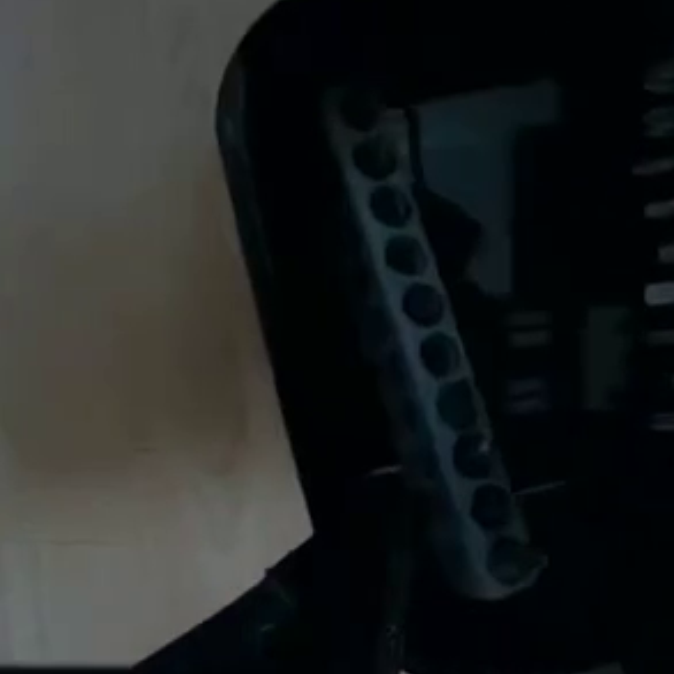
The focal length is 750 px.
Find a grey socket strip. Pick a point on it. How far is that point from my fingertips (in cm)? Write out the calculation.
Where the fingertips would meet: pixel (501, 507), depth ≈ 10.9 cm
Grey socket strip: pixel (493, 562), depth ≈ 11.3 cm
Forward = object depth - fingertip depth = 11.3 - 10.9 = 0.4 cm
Right of the fingertips ≈ -0.1 cm
Down from the fingertips ≈ 0.9 cm
Total distance = √(forward² + right² + down²) = √(0.4² + (-0.1)² + 0.9²) = 1.0 cm
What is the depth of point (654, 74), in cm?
13.1
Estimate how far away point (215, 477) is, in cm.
14.8
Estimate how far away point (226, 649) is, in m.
0.059
